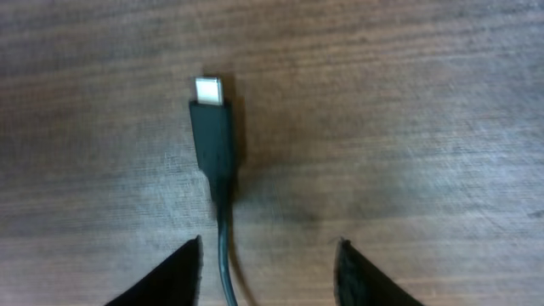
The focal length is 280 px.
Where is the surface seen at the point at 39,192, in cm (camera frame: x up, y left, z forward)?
(-1.5, 8.5, 10.1)

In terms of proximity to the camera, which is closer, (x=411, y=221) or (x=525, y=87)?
(x=525, y=87)

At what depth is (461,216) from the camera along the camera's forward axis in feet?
0.312

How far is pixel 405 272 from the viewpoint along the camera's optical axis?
11.0 centimetres

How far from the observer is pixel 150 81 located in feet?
0.257

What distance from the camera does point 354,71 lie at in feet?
0.243

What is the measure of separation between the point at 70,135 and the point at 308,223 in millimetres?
85

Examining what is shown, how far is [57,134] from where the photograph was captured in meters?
0.089

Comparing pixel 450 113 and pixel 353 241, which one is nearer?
pixel 450 113

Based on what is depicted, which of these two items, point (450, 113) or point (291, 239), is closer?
point (450, 113)

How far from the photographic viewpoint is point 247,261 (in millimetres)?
112

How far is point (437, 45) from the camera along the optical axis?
0.070 metres

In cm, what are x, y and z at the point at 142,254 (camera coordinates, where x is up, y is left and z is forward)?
(-4.3, 5.3, 11.5)

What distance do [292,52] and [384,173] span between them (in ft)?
0.158

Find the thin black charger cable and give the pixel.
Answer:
(212, 127)

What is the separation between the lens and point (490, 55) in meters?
0.070

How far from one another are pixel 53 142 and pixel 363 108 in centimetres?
9.9

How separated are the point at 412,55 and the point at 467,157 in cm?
3.8
